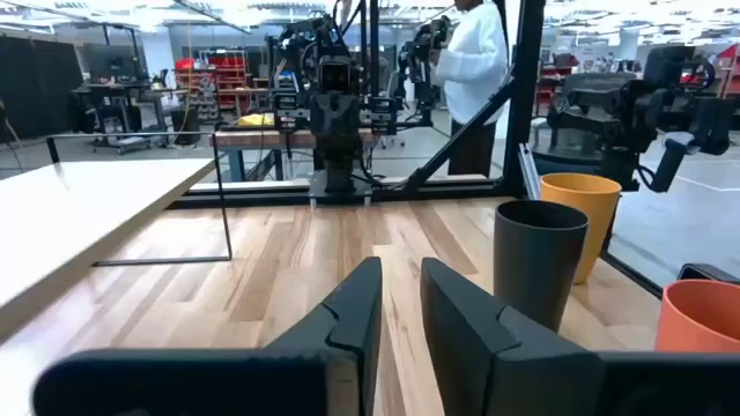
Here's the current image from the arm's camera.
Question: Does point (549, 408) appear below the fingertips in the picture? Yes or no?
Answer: Yes.

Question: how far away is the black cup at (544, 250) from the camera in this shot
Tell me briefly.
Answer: 306 millimetres from the camera.

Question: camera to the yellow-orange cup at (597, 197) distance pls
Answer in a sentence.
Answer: The depth is 411 millimetres.

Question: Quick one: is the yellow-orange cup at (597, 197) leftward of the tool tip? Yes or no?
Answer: No

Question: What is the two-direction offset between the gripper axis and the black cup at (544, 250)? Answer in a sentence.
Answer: Move the gripper 130 millimetres to the right and 79 millimetres down.

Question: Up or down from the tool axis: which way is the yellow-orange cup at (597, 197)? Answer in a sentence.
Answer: The gripper should go down.

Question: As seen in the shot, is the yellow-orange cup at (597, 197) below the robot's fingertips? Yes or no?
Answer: No.

